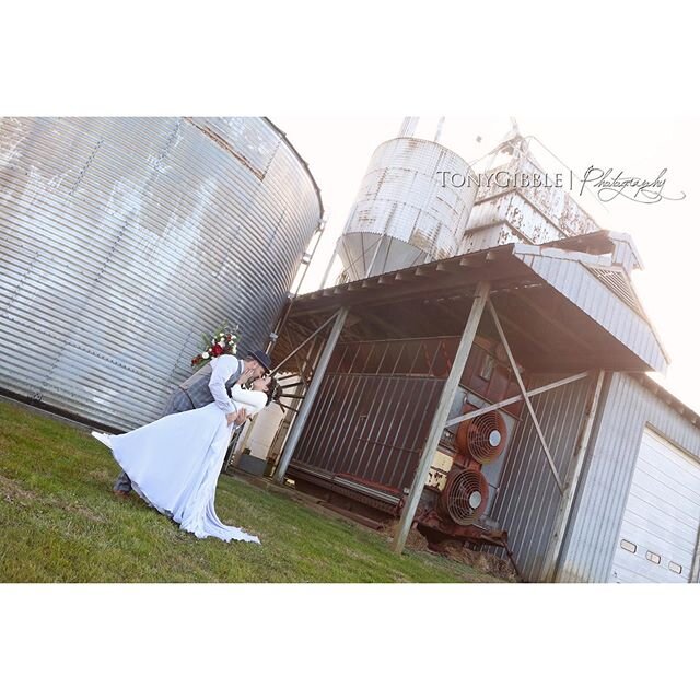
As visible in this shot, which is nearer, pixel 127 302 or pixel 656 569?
pixel 127 302

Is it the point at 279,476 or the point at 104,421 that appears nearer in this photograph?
the point at 104,421

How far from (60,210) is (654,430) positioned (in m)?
12.4

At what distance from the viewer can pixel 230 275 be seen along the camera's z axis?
1130cm

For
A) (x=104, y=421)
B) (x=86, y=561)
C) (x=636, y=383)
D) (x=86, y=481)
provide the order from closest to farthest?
1. (x=86, y=561)
2. (x=86, y=481)
3. (x=104, y=421)
4. (x=636, y=383)

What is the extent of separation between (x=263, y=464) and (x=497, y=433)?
22.4 ft

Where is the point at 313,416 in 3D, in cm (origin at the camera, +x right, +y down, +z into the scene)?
(-100, 180, 1505)

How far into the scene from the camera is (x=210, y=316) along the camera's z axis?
36.3 feet

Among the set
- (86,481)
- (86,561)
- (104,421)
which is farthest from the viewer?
(104,421)

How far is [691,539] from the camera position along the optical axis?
12.7 meters

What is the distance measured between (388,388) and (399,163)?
23.2ft

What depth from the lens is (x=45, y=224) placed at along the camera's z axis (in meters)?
9.26

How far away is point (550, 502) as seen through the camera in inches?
424

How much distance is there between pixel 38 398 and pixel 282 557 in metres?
6.33

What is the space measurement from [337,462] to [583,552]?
5561 millimetres

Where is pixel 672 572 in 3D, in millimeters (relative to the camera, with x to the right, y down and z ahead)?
(7120, 4920, 12242)

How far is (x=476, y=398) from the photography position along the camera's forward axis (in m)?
11.5

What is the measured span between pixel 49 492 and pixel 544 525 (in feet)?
30.1

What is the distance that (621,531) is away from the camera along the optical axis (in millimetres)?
11289

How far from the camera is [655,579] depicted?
39.3 feet

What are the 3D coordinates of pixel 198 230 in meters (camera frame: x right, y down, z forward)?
(-2.91, -2.30, 10.65)

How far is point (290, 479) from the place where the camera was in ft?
47.8

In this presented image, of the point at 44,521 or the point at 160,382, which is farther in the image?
the point at 160,382
